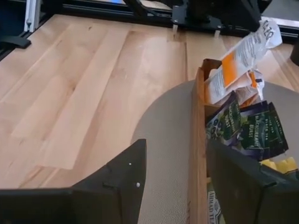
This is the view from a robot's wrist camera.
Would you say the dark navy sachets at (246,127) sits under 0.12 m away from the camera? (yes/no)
No
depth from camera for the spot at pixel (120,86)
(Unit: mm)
About 341 mm
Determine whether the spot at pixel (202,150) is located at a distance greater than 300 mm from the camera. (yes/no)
No
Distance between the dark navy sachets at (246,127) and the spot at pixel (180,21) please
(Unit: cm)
About 37.1 cm
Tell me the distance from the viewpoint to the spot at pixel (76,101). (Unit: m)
About 0.311 m
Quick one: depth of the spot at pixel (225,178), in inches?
About 3.3 in
